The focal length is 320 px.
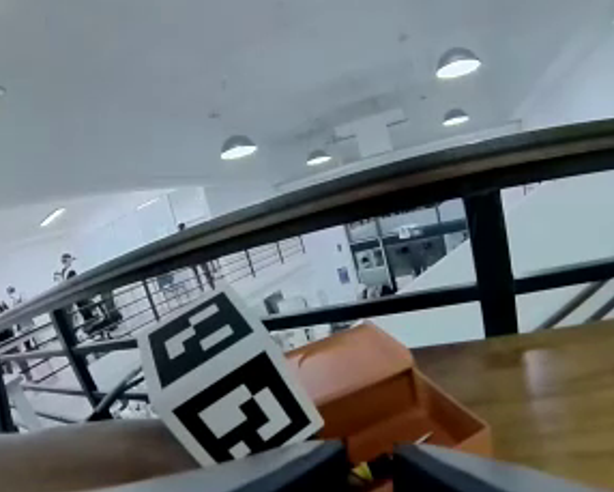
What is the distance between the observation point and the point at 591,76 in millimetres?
2508

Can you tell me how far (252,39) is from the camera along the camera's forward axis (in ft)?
11.873

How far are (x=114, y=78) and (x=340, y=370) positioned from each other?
4242 mm

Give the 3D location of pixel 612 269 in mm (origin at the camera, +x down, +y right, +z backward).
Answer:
(23, 475, -367)

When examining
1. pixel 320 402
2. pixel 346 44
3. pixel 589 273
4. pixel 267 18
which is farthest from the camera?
pixel 346 44

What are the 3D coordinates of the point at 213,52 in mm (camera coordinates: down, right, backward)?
(-2258, -1150, -3633)

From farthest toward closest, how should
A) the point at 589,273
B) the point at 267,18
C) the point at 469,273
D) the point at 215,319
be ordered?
the point at 267,18, the point at 469,273, the point at 589,273, the point at 215,319

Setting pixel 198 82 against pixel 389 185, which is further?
pixel 198 82

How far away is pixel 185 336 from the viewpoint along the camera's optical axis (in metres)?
0.175

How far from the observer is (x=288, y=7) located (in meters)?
3.230

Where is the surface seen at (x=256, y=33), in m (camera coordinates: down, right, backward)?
(-2.436, -0.652, -3.517)

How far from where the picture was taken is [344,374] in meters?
0.312

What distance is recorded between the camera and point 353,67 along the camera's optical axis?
4621 millimetres

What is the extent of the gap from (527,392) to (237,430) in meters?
0.294

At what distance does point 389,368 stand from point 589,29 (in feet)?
12.683

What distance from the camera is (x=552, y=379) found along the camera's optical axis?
0.864 feet

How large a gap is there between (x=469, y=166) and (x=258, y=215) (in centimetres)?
35.6

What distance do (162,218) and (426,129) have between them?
5.334 metres

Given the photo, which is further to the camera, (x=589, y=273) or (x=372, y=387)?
(x=589, y=273)

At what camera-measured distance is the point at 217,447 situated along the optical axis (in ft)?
0.464

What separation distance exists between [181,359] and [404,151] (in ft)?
22.646

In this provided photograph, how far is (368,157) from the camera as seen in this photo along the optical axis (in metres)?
6.104

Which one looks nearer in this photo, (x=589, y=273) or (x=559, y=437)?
(x=559, y=437)
